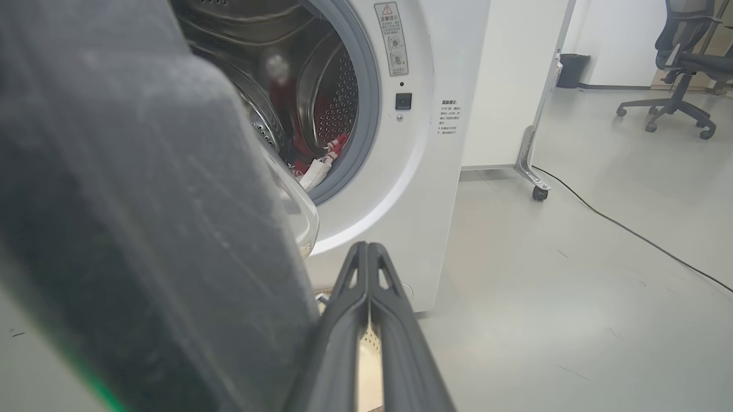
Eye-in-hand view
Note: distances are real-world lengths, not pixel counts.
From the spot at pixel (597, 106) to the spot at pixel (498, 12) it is 2.109 meters.
